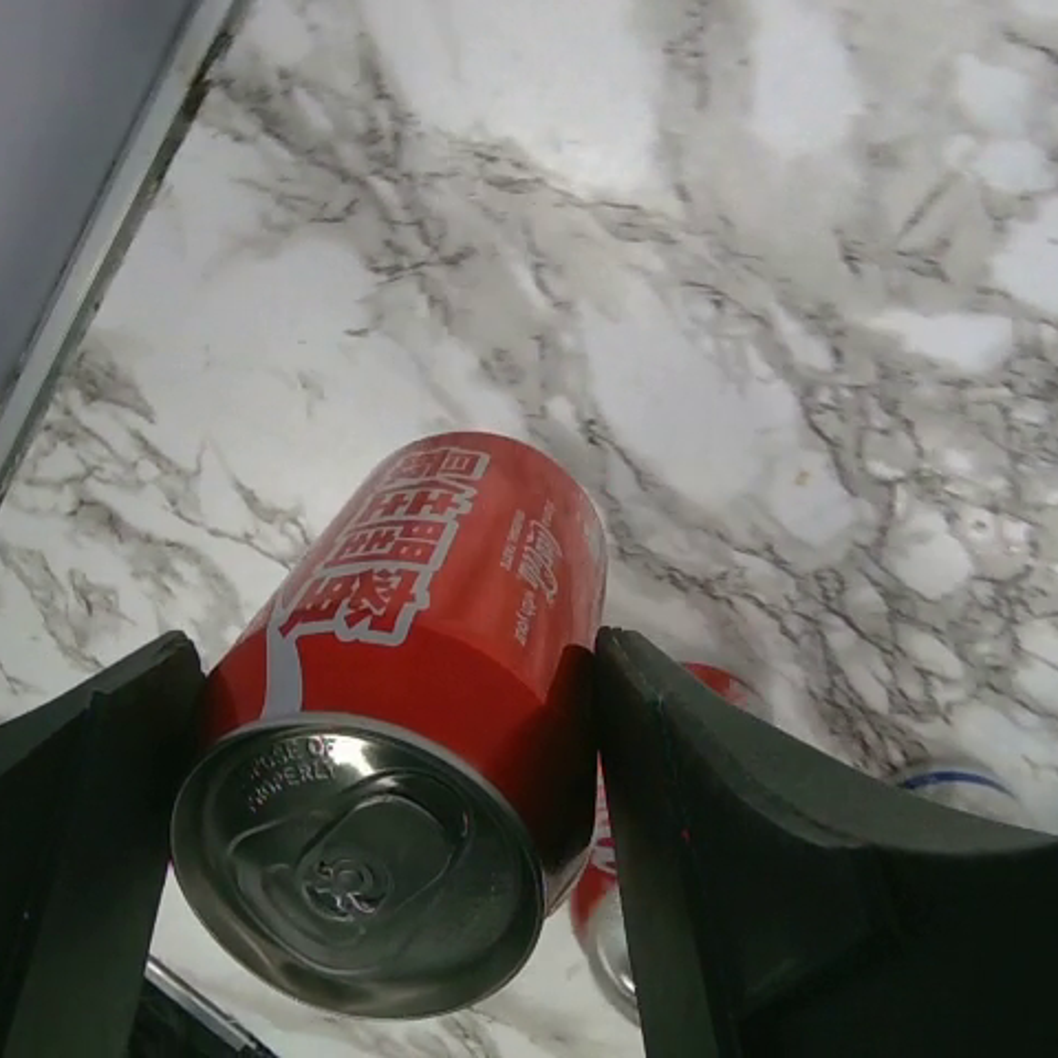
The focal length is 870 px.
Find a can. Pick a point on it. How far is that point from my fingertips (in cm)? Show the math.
Where the fingertips would meet: at (395, 648), depth ≈ 14.9 cm
Can: at (382, 821), depth ≈ 11.3 cm
Ahead = object depth - fingertip depth = 11.3 - 14.9 = -3.6 cm
Right of the fingertips ≈ 0.0 cm
Down from the fingertips ≈ 1.8 cm
Distance = sqrt(ahead^2 + right^2 + down^2) = sqrt((-3.6)^2 + 0.0^2 + 1.8^2) = 4.0 cm
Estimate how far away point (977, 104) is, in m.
0.244
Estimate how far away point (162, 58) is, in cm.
30.6
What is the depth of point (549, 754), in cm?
11.9
